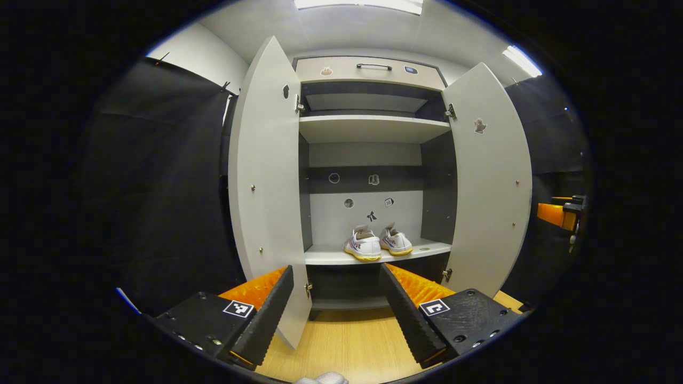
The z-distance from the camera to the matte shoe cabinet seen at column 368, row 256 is 43 cm.
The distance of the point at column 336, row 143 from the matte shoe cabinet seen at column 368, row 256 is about 52 cm.
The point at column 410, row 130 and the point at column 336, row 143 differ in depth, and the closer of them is the point at column 410, row 130.
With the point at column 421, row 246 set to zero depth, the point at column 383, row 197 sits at 18 cm.
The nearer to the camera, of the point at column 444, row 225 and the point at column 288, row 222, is the point at column 288, row 222.
